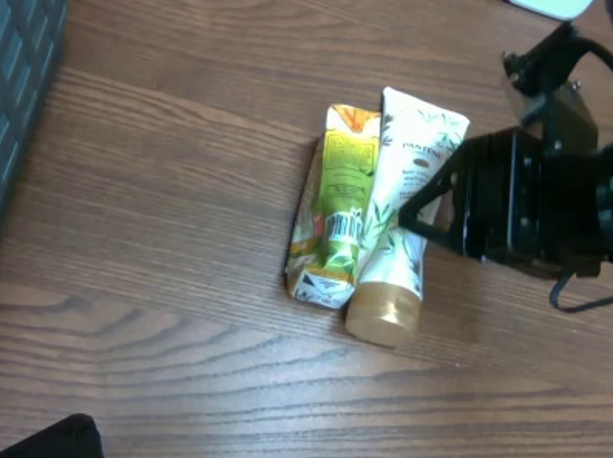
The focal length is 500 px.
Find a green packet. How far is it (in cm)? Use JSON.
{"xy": [328, 233], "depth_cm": 31.1}
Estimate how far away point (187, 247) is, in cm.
34.4
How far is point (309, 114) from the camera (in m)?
0.401
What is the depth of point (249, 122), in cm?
38.5
